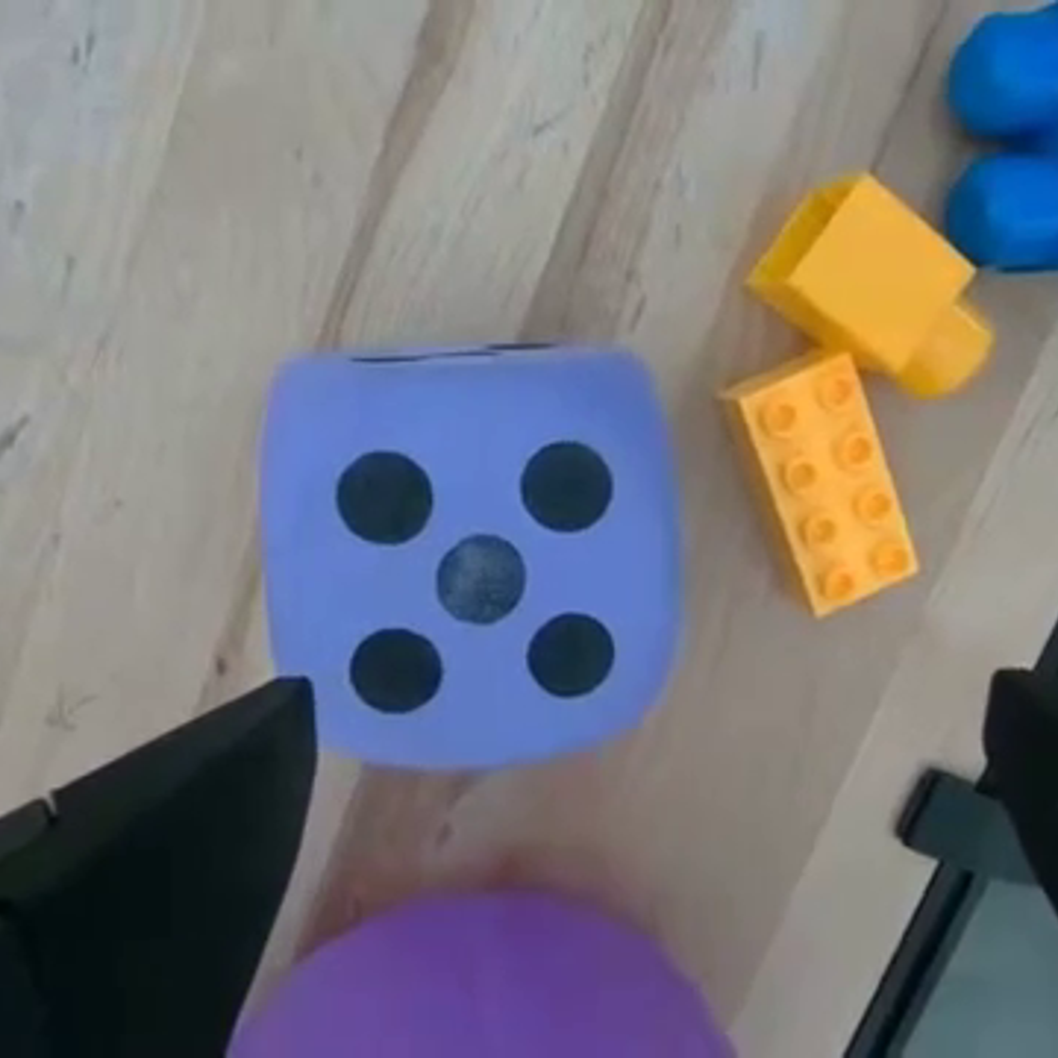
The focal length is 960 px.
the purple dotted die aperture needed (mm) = 76
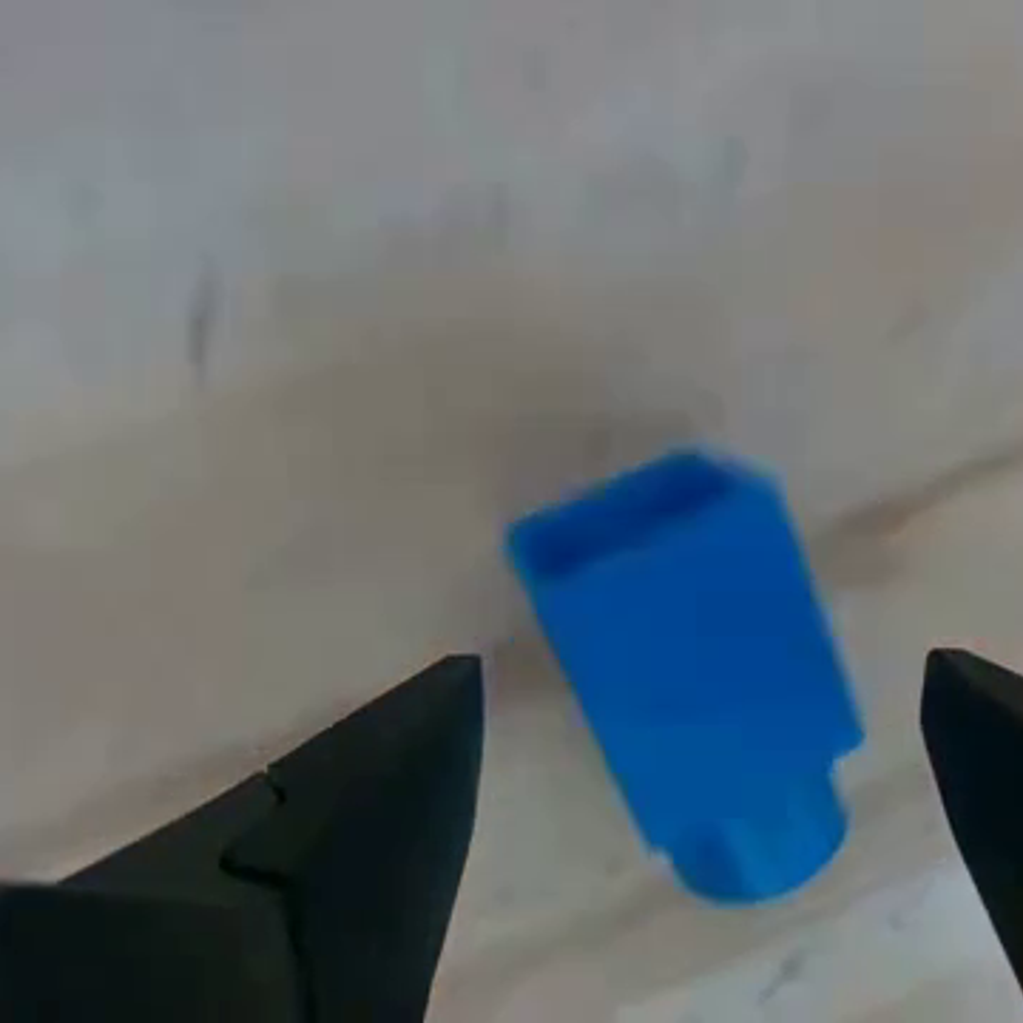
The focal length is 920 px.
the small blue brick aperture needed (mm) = 31
